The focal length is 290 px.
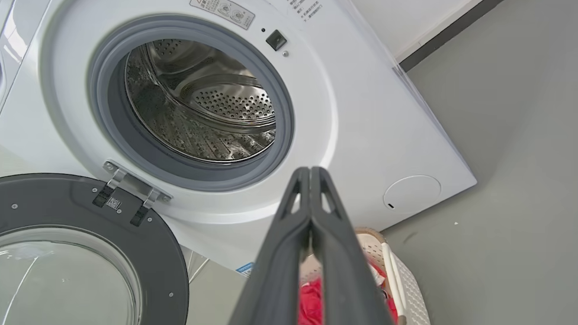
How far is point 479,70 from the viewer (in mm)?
759

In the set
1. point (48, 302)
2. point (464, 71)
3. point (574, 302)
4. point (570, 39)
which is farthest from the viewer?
point (464, 71)

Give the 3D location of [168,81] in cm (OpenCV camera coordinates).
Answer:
(-35.4, -23.8, 86.4)

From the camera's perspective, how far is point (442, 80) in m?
0.845

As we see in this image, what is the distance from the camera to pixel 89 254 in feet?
1.668

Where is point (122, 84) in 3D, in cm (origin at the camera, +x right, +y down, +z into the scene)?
(-28.8, -13.5, 50.9)

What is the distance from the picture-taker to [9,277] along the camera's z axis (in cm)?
44.2

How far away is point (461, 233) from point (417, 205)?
96 mm

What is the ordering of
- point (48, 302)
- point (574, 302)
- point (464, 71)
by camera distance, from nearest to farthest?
point (574, 302) < point (48, 302) < point (464, 71)

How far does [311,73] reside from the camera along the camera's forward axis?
0.438 meters

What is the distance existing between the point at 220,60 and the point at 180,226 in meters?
0.460

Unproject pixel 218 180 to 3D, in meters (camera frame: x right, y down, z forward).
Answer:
(-0.148, 0.038, 0.616)

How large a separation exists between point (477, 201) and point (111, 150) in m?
0.724

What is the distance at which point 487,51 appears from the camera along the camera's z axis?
0.777 metres

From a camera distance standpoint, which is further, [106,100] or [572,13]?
[572,13]

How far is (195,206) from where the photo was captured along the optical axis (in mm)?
651

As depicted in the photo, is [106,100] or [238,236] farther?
[238,236]

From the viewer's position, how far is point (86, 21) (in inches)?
15.99

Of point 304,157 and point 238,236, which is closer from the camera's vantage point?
point 304,157

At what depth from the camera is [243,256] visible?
0.736 metres

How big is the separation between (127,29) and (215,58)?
414 mm

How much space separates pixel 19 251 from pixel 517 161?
88.5 centimetres

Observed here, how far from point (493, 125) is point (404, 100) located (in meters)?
0.344
